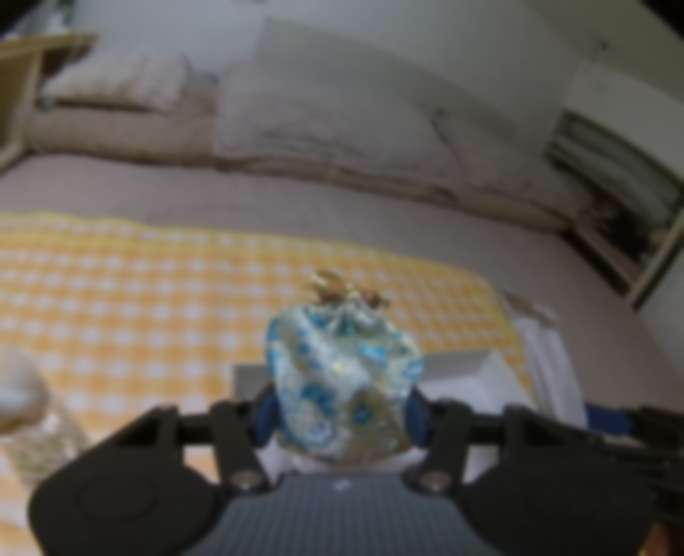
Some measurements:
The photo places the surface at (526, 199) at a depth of 1.003 m.
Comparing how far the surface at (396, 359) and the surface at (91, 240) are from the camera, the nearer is the surface at (396, 359).
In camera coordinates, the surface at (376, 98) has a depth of 0.832 m.
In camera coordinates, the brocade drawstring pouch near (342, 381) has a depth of 0.120 m.
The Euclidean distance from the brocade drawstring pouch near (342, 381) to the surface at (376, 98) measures 1.000 m.
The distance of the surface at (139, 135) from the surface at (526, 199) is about 1.237 m.
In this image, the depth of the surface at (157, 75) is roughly 0.498 m.
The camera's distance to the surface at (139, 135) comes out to 0.512 m.
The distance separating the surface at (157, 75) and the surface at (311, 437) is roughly 0.832 m.
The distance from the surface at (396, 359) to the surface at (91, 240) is 0.445 m.
